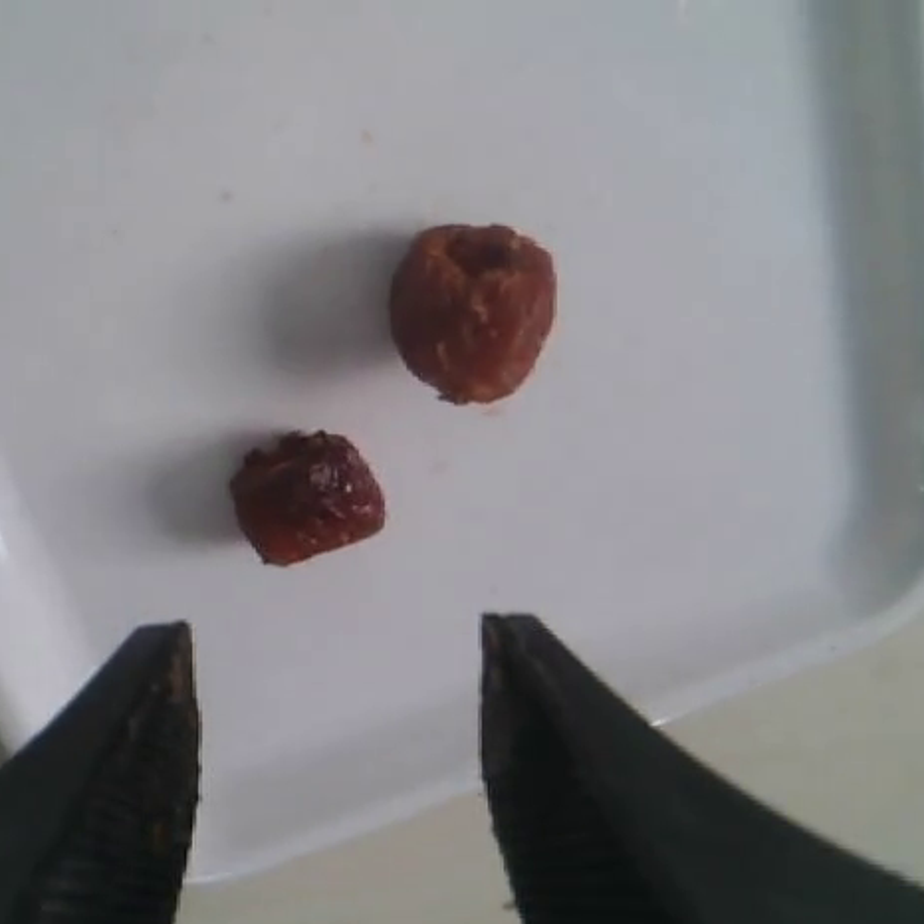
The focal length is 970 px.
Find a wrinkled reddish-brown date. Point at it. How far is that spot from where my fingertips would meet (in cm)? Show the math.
Where the fingertips would meet: pixel (337, 691), depth ~ 12.0 cm
Wrinkled reddish-brown date: pixel (308, 494), depth ~ 16.2 cm
Forward = object depth - fingertip depth = 16.2 - 12.0 = 4.2 cm
Right of the fingertips ~ -0.4 cm
Down from the fingertips ~ -2.1 cm
Total distance = sqrt(forward**2 + right**2 + down**2) = sqrt(4.2**2 + (-0.4)**2 + (-2.1)**2) = 4.7 cm
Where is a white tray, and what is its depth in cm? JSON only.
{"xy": [70, 248], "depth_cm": 15.7}
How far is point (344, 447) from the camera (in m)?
0.168
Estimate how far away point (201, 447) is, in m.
0.173
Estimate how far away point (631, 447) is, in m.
0.189
